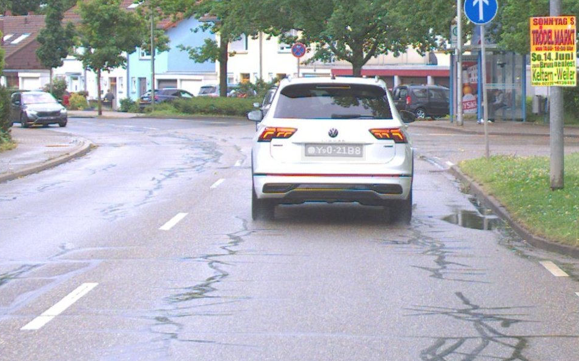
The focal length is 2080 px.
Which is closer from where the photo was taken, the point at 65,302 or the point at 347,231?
the point at 65,302

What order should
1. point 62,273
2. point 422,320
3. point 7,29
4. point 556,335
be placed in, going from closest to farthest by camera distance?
1. point 556,335
2. point 422,320
3. point 62,273
4. point 7,29

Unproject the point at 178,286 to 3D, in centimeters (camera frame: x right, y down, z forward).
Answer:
(-86, 81, 1605)

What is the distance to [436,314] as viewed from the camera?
47.0 ft

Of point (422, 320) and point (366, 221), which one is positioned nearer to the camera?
point (422, 320)

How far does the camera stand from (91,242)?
20305mm

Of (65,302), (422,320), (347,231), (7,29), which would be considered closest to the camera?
(422,320)

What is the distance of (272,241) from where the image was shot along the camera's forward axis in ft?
67.4

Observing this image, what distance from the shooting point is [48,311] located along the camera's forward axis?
1440cm

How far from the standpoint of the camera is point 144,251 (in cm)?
1936

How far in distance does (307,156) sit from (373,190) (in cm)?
79

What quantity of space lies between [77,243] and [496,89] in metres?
45.3

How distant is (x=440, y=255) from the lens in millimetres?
19191

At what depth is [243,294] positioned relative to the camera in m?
15.6

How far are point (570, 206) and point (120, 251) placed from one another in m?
6.39

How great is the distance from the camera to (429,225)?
22427 millimetres

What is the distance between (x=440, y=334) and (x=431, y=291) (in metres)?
2.91

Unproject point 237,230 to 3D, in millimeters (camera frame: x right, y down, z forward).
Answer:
(-550, 529, 22110)

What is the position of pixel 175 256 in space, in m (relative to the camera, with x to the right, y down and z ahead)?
(-1.01, 0.68, 18.67)

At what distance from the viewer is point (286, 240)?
67.6 ft

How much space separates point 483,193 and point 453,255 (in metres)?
9.18

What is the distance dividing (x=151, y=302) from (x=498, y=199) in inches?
519

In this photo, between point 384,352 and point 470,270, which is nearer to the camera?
point 384,352
